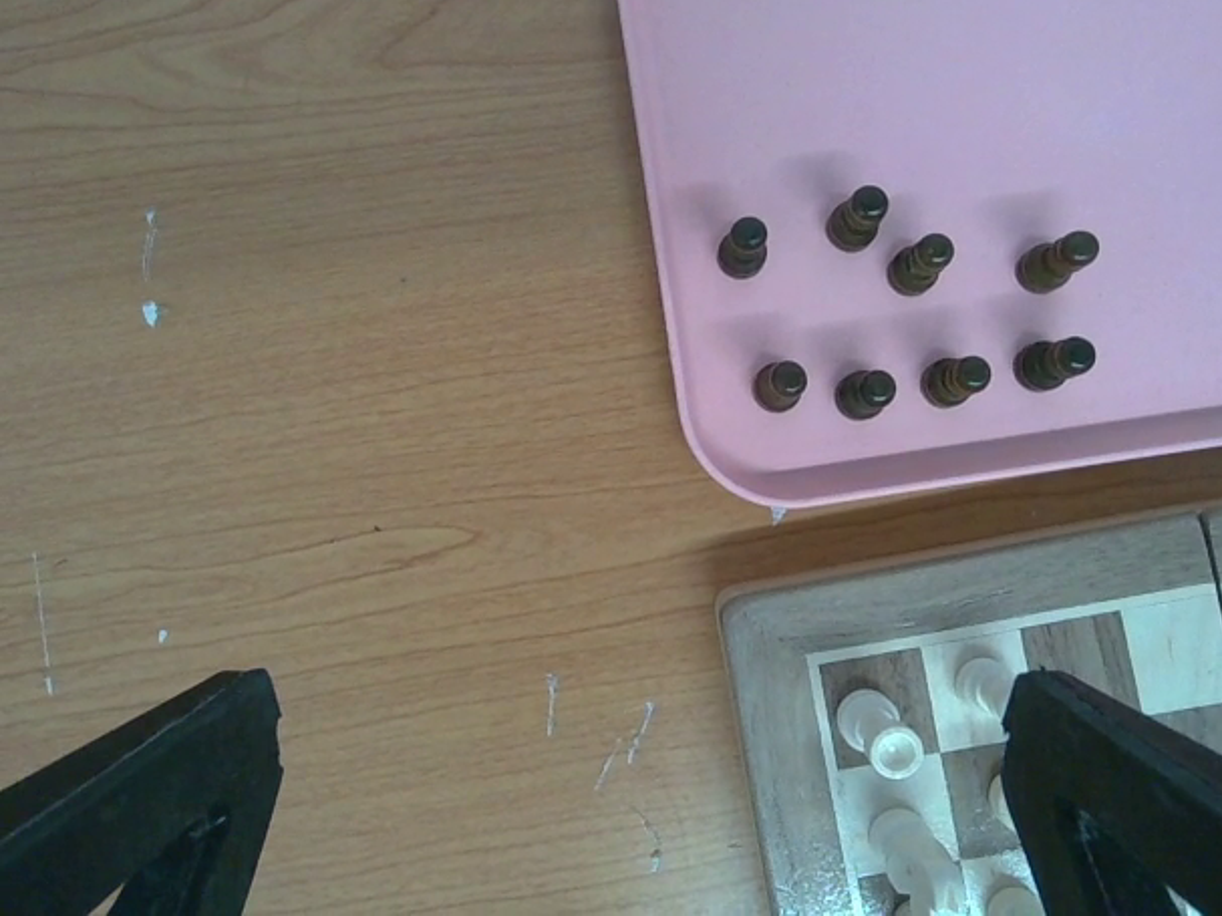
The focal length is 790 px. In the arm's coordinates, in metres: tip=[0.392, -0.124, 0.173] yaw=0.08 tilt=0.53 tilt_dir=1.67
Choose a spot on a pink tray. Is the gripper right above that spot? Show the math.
Pink tray: pixel (1007, 73)
Where the gripper would land: (647, 589)
Gap right in the image ≈ 0.121 m
Gap up in the image ≈ 0.170 m
Image right, in the arm's axes = (cos(yaw), sin(yaw)) = (cos(0.08), sin(0.08)) = (0.997, 0.080)
Image up, in the arm's axes = (-sin(yaw), cos(yaw)) = (-0.080, 0.997)
Move = gap right · image right + gap up · image up = 0.121 · (0.997, 0.080) + 0.170 · (-0.080, 0.997) = (0.107, 0.179) m
Target = tip + move = (0.392, -0.124) + (0.107, 0.179) = (0.499, 0.055) m
Length of the move = √(0.107² + 0.179²) = 0.209 m
Lined up (within 0.02 m)? 0.209 ≥ 0.02, so no
